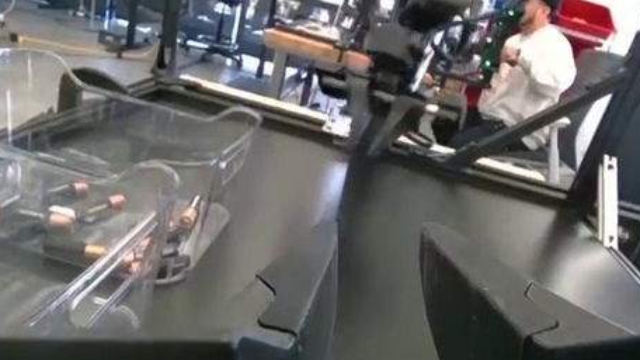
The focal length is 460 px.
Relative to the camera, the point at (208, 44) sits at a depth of 120 in.
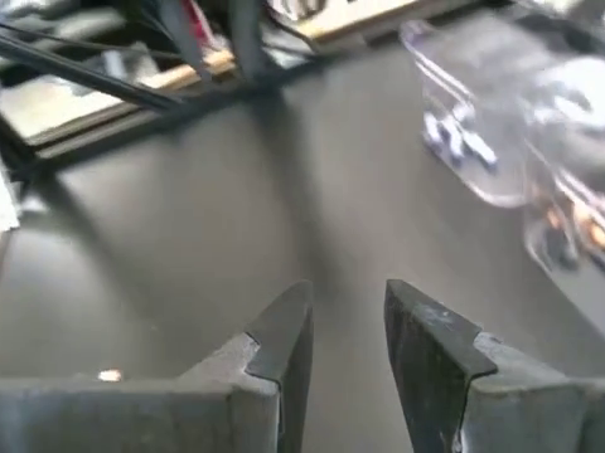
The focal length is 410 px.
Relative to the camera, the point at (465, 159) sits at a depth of 16 in.
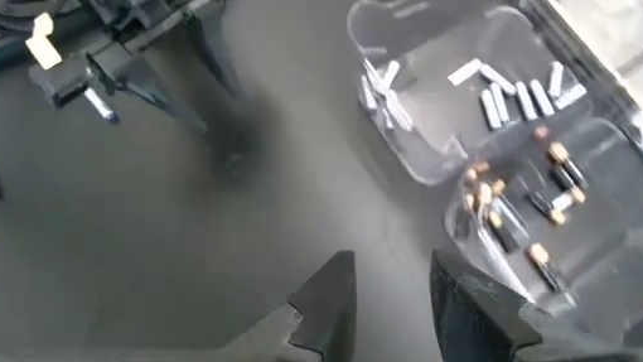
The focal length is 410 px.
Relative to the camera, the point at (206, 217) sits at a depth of 16 in.
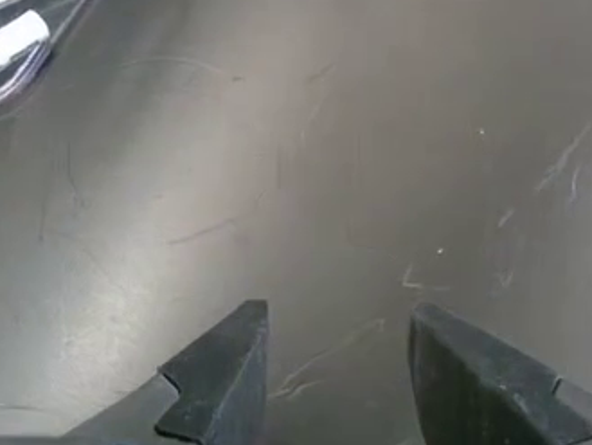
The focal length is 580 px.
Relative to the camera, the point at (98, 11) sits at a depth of 9 in.
